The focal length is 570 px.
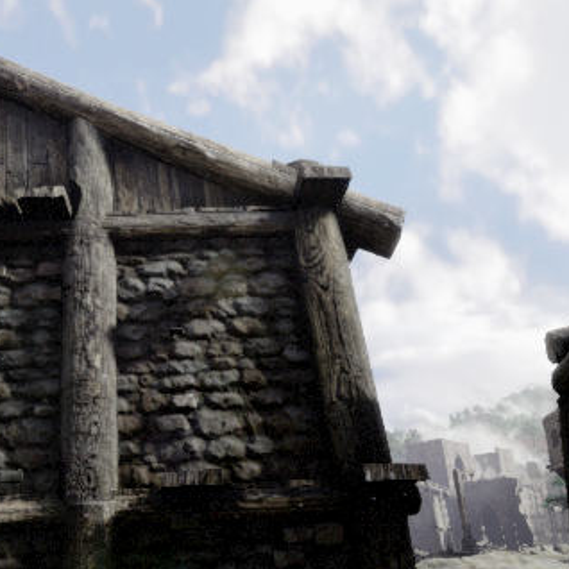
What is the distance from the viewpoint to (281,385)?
17.7 feet

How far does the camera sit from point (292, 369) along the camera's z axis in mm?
5497

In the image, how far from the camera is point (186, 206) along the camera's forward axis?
626cm

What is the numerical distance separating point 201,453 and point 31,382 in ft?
5.76

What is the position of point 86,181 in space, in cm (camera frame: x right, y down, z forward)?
(-214, -109, 606)

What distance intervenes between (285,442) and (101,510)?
68.2 inches

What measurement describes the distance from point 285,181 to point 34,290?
2.86 m

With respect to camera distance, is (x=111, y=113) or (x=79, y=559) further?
(x=111, y=113)

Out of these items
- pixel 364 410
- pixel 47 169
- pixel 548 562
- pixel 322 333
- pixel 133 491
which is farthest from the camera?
pixel 548 562

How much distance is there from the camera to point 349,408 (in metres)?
5.15

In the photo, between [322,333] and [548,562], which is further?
[548,562]

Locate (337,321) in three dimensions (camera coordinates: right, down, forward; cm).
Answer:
(47, 37, 559)

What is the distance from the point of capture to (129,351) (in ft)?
17.5

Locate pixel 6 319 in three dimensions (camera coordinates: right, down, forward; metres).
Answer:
(-2.78, 0.34, 5.36)

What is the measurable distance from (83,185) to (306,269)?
253cm

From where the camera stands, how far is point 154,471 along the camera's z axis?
4806mm

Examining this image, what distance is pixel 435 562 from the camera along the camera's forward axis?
13.8 metres

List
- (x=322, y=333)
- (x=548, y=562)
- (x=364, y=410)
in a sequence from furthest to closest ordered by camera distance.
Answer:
(x=548, y=562) → (x=322, y=333) → (x=364, y=410)

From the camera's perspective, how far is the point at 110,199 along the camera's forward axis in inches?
241

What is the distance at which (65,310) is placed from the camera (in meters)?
5.38

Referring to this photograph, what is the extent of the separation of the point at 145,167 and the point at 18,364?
2613mm

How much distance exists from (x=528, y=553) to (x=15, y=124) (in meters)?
59.0

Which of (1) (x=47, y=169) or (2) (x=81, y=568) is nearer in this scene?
(2) (x=81, y=568)
